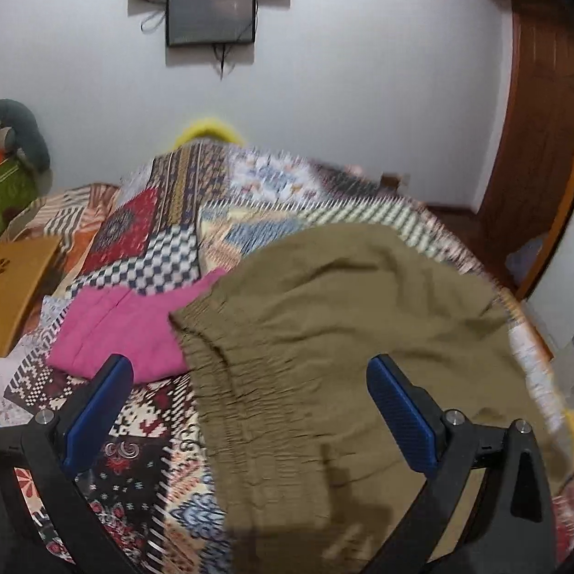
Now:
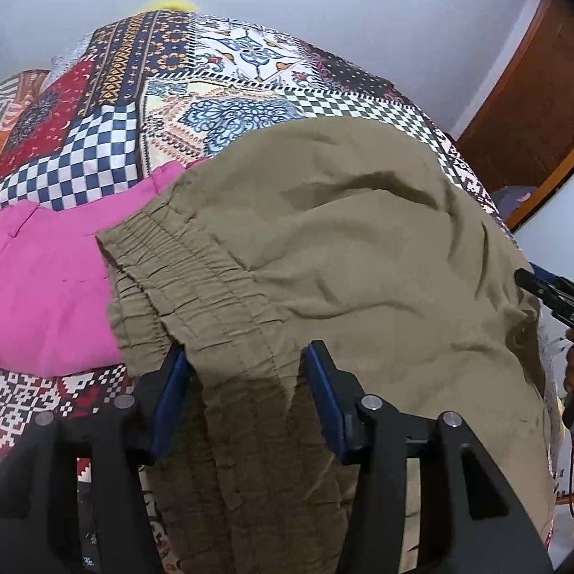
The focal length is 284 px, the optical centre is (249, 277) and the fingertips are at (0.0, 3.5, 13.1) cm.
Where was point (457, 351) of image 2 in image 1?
[409, 358]
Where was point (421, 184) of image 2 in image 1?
[365, 260]
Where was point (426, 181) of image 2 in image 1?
[370, 257]
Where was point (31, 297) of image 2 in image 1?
[130, 339]
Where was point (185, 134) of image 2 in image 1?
[228, 249]
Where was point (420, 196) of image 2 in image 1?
[367, 267]
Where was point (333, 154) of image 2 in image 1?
[306, 256]
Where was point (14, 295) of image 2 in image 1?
[115, 338]
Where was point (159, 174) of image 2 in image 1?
[210, 276]
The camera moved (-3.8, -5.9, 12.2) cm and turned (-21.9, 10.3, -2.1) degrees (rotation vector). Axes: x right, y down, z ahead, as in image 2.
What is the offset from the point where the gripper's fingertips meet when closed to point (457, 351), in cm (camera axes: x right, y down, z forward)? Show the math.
In image 1: (409, 358)
Lens distortion: too large to triangulate
Depth ≈ 13.8 cm
Right of the camera ≈ 13.0 cm
Down from the camera ≈ 4.7 cm
From the fingertips = (right, down, depth) − fingertips = (13.0, 4.7, 13.8) − (0.0, 3.5, 13.1) = (13.0, 1.2, 0.7) cm
Would closing now pinch that exact spot? no
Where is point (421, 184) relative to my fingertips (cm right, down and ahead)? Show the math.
In image 1: (365, 260)
Lens distortion: too large to triangulate
Depth ≈ 18.7 cm
Right of the camera ≈ 13.7 cm
Down from the camera ≈ -7.4 cm
From the fingertips = (right, down, depth) − fingertips = (13.7, -7.4, 18.7) − (0.0, 3.5, 13.1) = (13.7, -10.9, 5.6) cm
Would closing now pinch that exact spot? no
